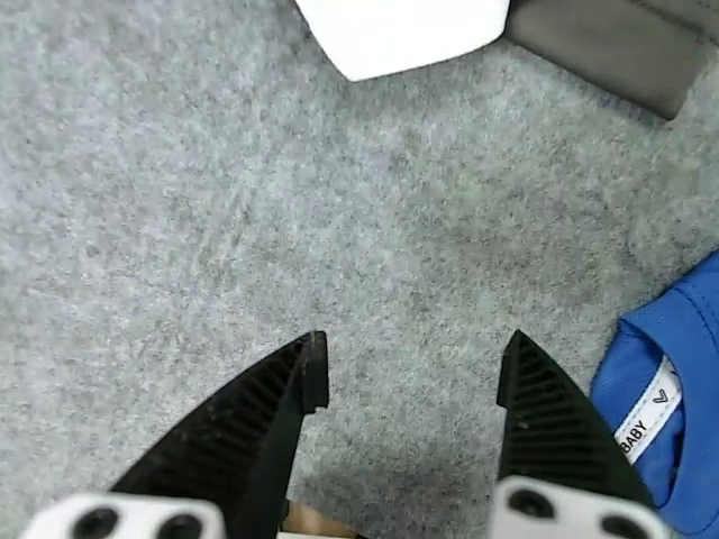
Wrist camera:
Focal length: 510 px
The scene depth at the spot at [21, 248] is 7.1 inches.
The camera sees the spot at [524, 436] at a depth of 3.6 inches.
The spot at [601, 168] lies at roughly 6.8 inches from the camera.
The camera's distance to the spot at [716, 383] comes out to 6.9 inches.
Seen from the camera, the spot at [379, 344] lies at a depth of 7.6 inches.
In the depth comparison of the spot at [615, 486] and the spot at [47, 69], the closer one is the spot at [615, 486].
